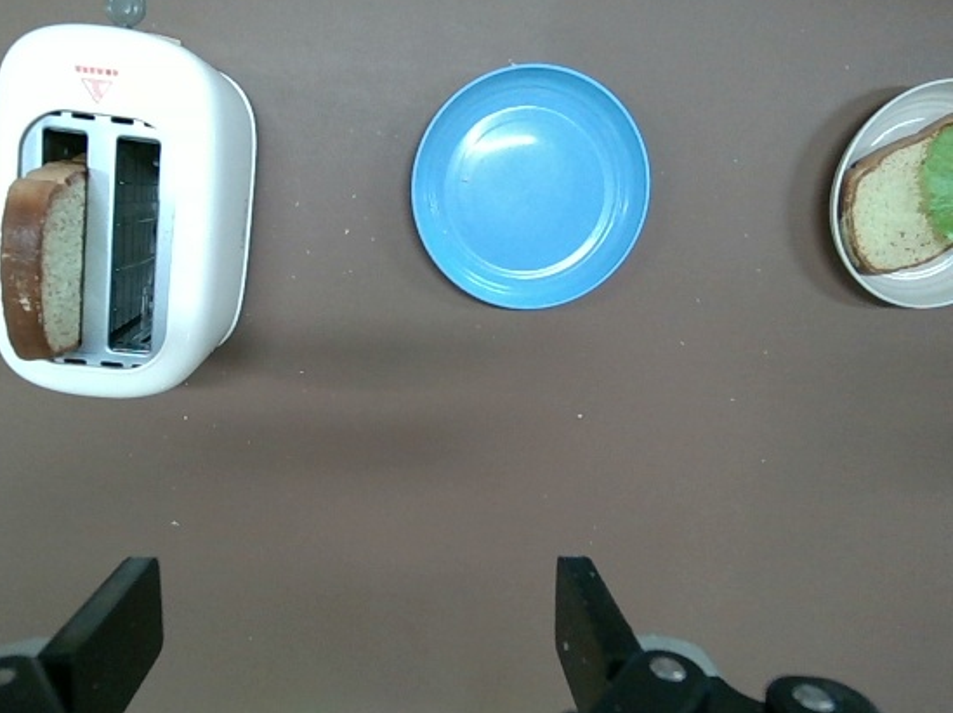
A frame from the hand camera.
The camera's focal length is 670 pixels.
hey, in this photo is the slice at 44,210 on the left or right side of the blue plate at 530,167? Format: JSON

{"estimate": "left"}

Compared with 350 mm, is the blue plate at 530,167 wider? Format: JSON

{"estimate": false}

hey, quick one: if someone slid the blue plate at 530,167 over to the slice at 44,210, would it be getting closer to the camera or farther from it? Format: JSON

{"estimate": "closer"}

